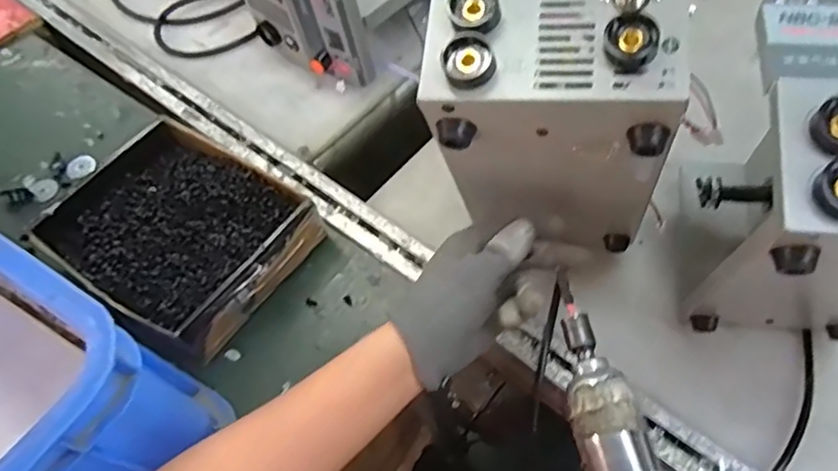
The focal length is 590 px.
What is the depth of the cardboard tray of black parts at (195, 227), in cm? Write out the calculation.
Opposite edges: (265, 172), (123, 328)
True size: about 20.2 cm
Size in pixels = sqrt((265 - 123)^2 + (328 - 172)^2) = 211 px
Depth = focal length * true size / size in pixels = 590 * 20.2 / 211 = 56.5 cm
